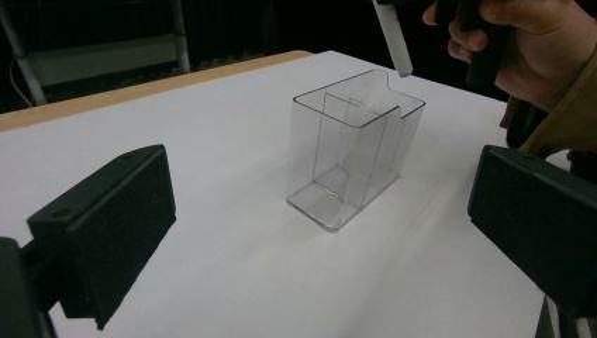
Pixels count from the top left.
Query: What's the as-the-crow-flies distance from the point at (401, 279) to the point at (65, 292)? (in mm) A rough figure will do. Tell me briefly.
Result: About 218 millimetres.
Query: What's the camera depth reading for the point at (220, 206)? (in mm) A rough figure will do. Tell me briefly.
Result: 279 millimetres, roughly.
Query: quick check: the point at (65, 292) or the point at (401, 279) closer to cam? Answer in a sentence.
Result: The point at (65, 292) is nearer.
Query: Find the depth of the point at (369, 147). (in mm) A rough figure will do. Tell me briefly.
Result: 234 millimetres.
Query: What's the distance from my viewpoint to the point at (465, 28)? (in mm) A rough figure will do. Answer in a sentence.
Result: It's roughly 257 millimetres from the lens.
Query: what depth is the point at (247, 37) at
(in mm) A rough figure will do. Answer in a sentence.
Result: The point at (247, 37) sits about 2716 millimetres away.
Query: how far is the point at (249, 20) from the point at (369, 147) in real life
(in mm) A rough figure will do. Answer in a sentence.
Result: The distance is about 2795 millimetres.
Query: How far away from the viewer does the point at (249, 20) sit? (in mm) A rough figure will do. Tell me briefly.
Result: 2667 millimetres.
